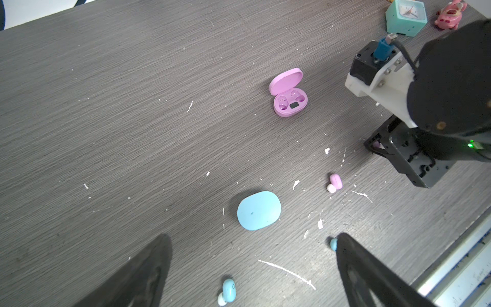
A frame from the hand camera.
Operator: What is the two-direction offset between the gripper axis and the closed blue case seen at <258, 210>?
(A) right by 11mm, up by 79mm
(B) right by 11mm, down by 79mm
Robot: B
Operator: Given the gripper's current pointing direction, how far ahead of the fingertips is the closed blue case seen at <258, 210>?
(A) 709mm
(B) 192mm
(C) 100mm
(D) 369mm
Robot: C
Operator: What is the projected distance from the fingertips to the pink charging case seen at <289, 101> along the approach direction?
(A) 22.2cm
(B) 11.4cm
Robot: A
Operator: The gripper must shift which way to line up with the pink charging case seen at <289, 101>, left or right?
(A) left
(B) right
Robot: B
